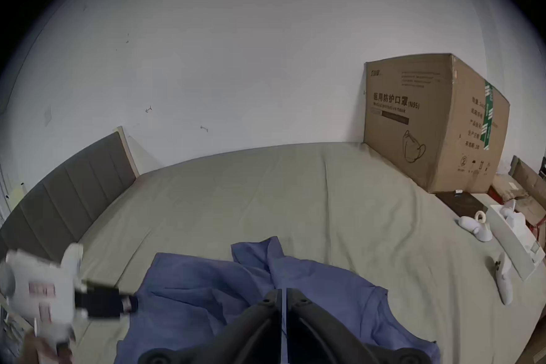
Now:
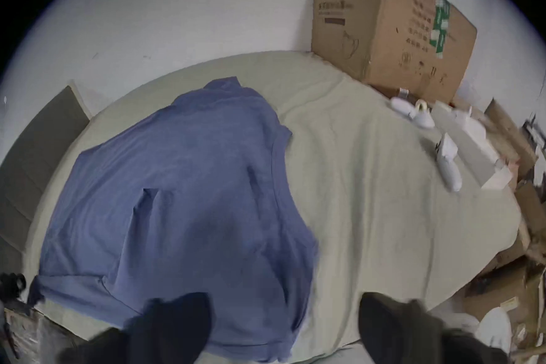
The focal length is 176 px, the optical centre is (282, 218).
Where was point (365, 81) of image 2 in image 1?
[431, 190]
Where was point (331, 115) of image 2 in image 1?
[427, 257]
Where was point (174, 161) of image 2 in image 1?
hidden
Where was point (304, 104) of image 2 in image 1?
[403, 243]
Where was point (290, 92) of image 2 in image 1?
[384, 222]
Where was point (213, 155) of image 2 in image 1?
[343, 321]
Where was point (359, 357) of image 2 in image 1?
out of view
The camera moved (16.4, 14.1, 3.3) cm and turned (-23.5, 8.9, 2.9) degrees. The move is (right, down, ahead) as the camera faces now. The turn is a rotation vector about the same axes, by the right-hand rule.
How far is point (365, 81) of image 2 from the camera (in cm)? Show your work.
In image 1: (431, 190)
Lens distortion: too large to triangulate
Depth by eye ≈ 43.6 cm
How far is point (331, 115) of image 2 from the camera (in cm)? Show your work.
In image 1: (427, 257)
Lens distortion: too large to triangulate
Depth by eye ≈ 30.5 cm
